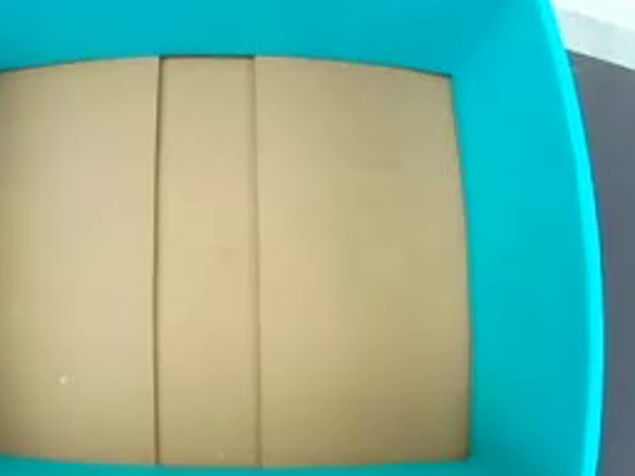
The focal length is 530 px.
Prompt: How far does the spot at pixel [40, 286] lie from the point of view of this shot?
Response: Its depth is about 30.9 cm.

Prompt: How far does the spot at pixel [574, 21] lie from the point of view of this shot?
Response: Its depth is about 48.2 cm.

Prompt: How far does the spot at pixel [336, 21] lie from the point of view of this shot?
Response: Its depth is about 31.7 cm.

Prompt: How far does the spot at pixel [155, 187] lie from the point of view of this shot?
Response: Its depth is about 33.2 cm.

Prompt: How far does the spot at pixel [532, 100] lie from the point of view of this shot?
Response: Its depth is about 27.2 cm.

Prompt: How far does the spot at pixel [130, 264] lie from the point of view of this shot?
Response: Its depth is about 32.1 cm.

